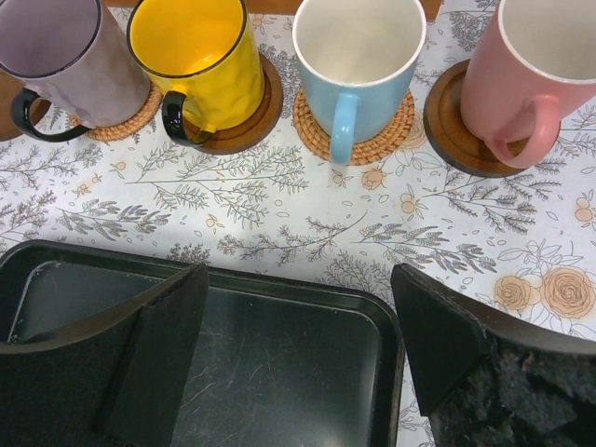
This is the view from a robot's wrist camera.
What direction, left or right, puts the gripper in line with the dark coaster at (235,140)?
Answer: left
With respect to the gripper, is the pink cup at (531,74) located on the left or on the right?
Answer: right
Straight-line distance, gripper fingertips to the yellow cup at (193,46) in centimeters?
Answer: 24.9 cm
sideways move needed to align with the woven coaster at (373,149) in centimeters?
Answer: right 6.2 cm
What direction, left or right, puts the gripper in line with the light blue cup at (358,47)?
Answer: right
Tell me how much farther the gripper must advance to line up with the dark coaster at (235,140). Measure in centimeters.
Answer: 18.4 cm
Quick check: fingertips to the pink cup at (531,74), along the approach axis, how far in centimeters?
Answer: 11.8 cm
